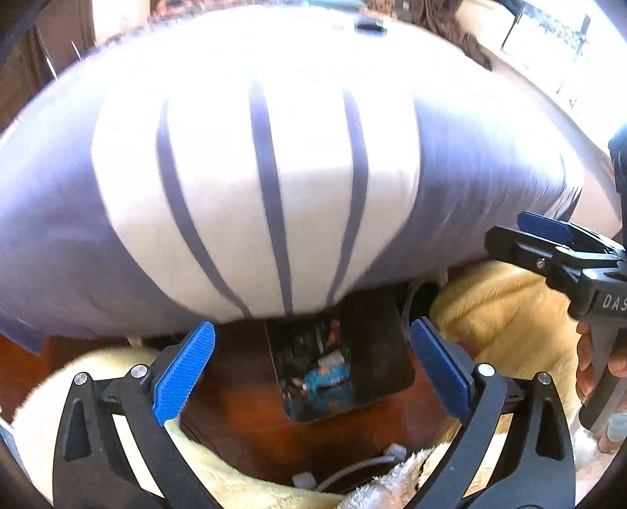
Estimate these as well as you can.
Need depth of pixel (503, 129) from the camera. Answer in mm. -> Approximately 165 mm.
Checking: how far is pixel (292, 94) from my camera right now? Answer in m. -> The camera is 0.116 m from pixel (292, 94).
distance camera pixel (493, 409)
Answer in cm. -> Maybe 4.3 cm.
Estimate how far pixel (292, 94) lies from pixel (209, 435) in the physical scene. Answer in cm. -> approx 61.0 cm
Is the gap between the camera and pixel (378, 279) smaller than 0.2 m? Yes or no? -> No.
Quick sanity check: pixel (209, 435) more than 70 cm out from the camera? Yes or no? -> No.
